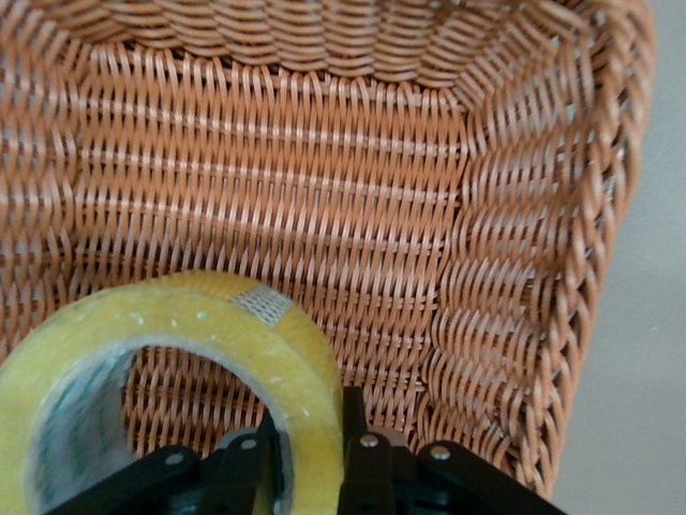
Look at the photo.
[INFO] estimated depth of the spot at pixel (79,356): 0.110 m
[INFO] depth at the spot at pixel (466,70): 0.170 m
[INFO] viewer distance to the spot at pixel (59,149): 0.178 m
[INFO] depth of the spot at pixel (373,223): 0.192 m
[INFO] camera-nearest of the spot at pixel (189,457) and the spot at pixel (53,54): the spot at pixel (189,457)
